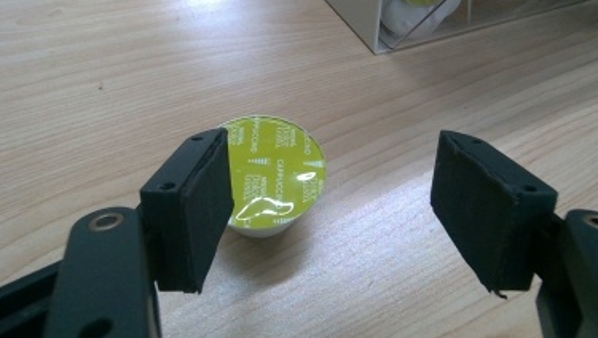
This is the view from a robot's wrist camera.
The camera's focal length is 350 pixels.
The spot at (327, 195) has a depth from the camera of 17.2cm.
Of the spot at (568, 200) and the coffee capsule seen at (273, 174), the one in front from the camera's view is the coffee capsule seen at (273, 174).
The distance separating the spot at (568, 200) and the coffee capsule seen at (273, 174) is roughly 15.8cm.
From the viewpoint of this photo, the spot at (480, 31) is 26.1cm away.
The camera is separated from the spot at (110, 149) by 18.2cm.
